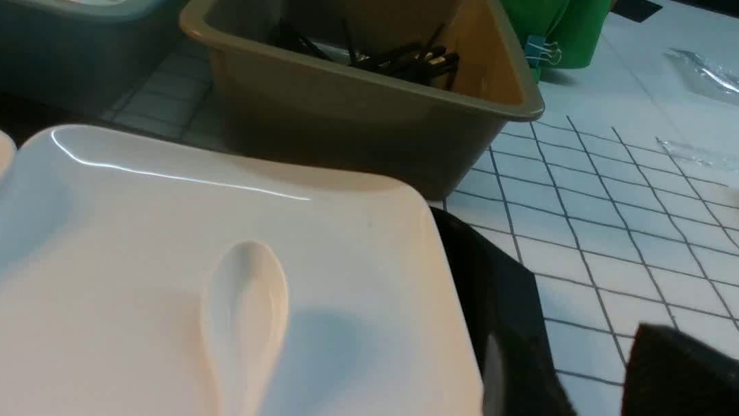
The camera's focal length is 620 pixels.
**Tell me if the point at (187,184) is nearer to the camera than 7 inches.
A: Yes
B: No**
B

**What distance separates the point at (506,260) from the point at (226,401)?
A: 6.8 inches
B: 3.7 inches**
A

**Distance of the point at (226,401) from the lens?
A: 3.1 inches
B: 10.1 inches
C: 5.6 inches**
B

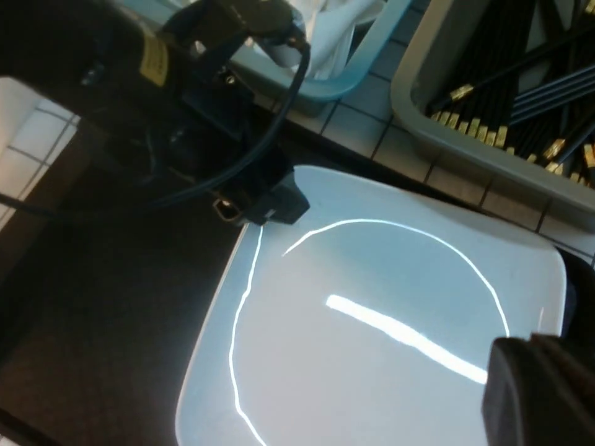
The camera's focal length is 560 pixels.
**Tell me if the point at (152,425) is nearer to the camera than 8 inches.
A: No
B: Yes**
A

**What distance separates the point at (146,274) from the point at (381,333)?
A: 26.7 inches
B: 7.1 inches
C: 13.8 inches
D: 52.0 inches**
B

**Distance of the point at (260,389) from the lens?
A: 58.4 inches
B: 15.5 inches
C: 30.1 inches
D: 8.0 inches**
B

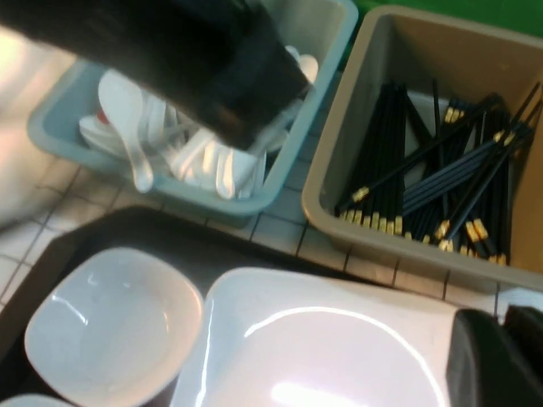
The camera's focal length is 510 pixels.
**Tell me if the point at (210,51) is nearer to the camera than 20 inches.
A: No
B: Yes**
B

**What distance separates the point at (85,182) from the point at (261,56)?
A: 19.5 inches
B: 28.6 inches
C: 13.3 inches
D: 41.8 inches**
C

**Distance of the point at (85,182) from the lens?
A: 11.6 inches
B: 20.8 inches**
B

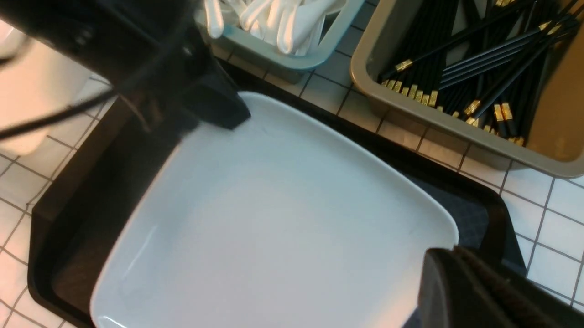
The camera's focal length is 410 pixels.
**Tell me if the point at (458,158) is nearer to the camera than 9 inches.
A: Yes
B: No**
B

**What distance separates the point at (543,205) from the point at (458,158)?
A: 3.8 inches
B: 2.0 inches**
A

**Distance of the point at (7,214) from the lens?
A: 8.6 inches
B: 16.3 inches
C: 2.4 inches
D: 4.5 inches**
B

